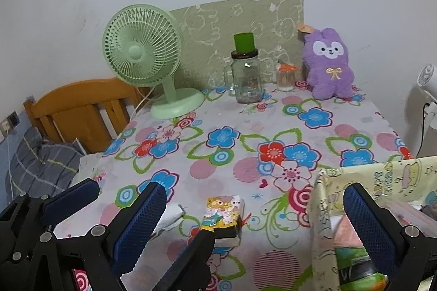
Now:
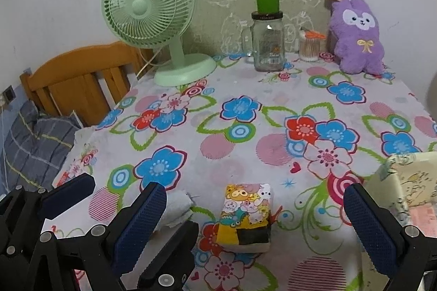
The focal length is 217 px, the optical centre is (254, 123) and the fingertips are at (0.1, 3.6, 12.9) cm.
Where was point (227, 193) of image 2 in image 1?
[208, 203]
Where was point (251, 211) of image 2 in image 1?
[225, 215]
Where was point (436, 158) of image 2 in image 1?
[366, 169]
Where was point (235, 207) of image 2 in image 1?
[213, 213]
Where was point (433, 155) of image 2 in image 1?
[363, 167]
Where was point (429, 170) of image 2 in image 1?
[361, 180]
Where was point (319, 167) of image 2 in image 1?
[283, 182]
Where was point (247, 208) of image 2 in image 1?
[222, 213]
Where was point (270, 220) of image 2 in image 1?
[239, 222]
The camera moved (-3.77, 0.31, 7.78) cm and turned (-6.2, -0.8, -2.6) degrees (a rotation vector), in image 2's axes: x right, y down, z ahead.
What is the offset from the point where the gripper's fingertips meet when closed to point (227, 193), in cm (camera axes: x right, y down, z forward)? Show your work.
Match in image 1: (208, 203)
Lens distortion: too large to triangulate
Depth by eye ≈ 22.8 cm
Right of the camera ≈ -2.9 cm
Down from the camera ≈ 7.7 cm
Offset = (right, down, depth) - fingertips = (-2.9, 7.7, 22.8) - (0.1, 3.6, 12.9) = (-3.0, 4.1, 9.9) cm
Between the fingers? no
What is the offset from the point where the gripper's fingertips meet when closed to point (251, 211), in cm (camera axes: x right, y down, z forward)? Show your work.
Match in image 1: (225, 215)
Lens distortion: too large to triangulate
Depth by eye ≈ 20.7 cm
Right of the camera ≈ -0.2 cm
Down from the camera ≈ 8.9 cm
Offset = (right, down, depth) - fingertips = (-0.2, 8.9, 20.7) - (0.1, 3.6, 12.9) = (-0.3, 5.3, 7.8) cm
Between the fingers? no
